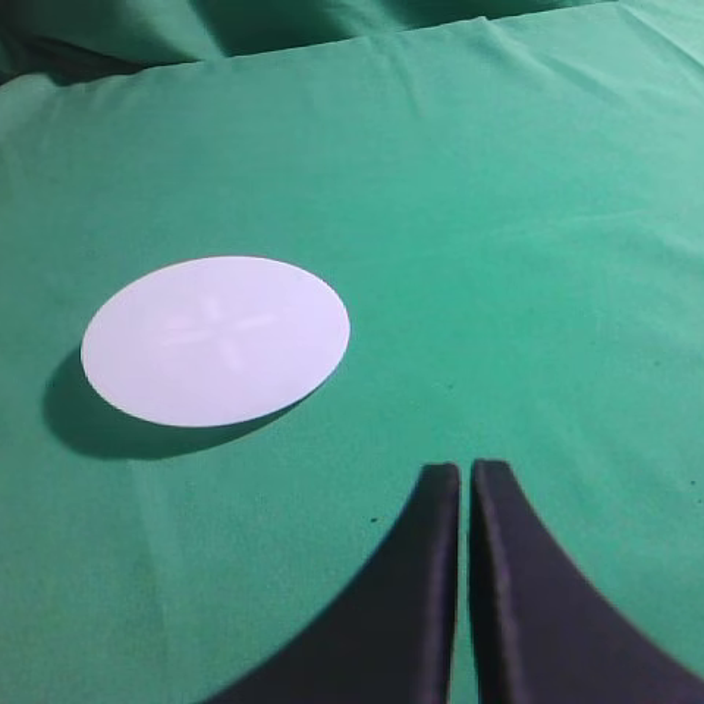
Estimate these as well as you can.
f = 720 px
**Question:** Which side of the frame should the arm head for if it wants to avoid the green table cloth @ 694,374: left or right?
**Answer:** Left

**Question:** If I flick the round white plate @ 214,341 sideways toward whichever left-or-right border of the image is farthest, does it go right or left?
**Answer:** Right

**Question:** If the green table cloth @ 694,374 were slid sideways to the nearer side edge of the photo, which edge would it reach, left or right?
**Answer:** Right

